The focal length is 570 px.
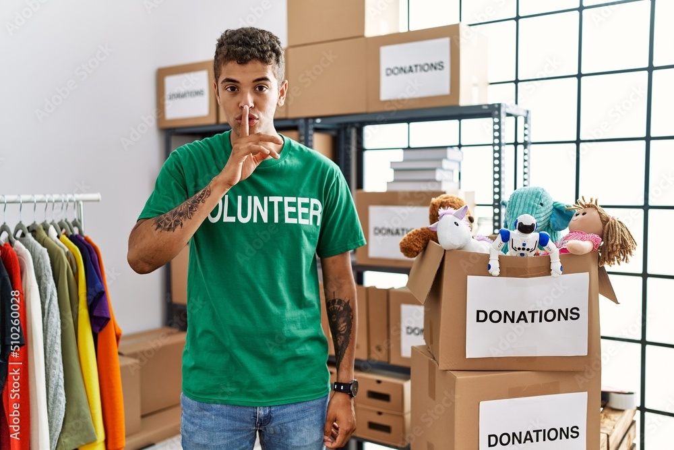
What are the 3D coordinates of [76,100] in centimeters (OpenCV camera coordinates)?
(-123, -59, 271)

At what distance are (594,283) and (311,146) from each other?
1.60 meters

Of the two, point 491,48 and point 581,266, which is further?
point 491,48

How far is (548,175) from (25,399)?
2276mm

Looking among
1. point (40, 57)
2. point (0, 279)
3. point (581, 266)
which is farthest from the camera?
point (40, 57)

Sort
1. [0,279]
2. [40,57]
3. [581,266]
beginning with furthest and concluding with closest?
[40,57]
[0,279]
[581,266]

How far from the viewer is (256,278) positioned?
1224 millimetres

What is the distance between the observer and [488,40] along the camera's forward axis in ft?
7.79

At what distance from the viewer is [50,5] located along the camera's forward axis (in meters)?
2.59

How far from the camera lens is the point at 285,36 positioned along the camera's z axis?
3.39 meters

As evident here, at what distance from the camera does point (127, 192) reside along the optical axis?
9.81 feet

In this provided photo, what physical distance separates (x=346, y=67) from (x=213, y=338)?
61.4 inches

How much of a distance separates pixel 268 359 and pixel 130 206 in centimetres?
204

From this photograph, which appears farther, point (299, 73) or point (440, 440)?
point (299, 73)

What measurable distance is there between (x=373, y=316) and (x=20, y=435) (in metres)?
1.36

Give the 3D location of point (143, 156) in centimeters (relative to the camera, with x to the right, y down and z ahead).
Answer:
(-104, -37, 308)

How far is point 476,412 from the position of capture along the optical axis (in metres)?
1.40

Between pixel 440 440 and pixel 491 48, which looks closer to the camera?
pixel 440 440

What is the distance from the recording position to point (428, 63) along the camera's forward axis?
87.6 inches

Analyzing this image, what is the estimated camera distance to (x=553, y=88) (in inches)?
104

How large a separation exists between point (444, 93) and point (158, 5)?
1.75 m

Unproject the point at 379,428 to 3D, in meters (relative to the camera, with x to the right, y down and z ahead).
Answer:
(0.18, 0.87, 2.44)

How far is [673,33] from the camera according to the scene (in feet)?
7.63
